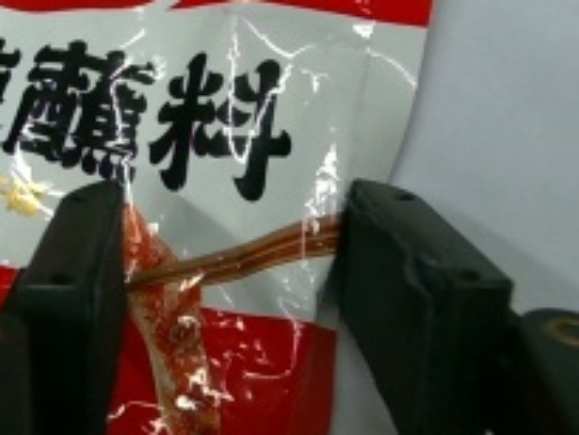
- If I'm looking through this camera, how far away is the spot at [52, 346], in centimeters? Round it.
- around 7 cm
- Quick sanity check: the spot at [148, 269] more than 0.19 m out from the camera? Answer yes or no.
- no
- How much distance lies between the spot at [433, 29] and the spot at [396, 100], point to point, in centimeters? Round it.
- around 2 cm
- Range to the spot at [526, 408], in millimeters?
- around 67 mm
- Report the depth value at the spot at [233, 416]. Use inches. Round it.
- around 4 in
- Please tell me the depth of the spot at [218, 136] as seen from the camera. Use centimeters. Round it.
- around 11 cm
